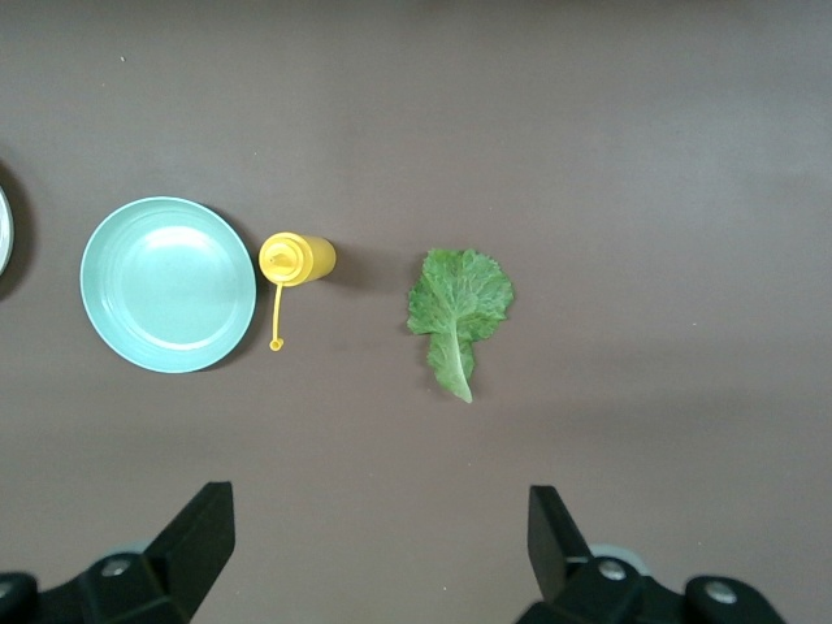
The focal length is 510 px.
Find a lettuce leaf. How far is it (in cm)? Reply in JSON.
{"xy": [463, 293], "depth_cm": 56.6}
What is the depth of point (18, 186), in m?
0.57
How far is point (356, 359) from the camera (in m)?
0.60
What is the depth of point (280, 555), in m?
0.63
